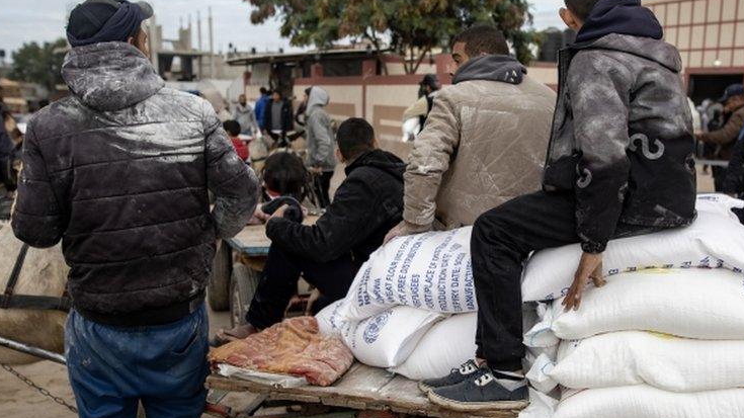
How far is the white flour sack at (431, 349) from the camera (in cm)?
280.7
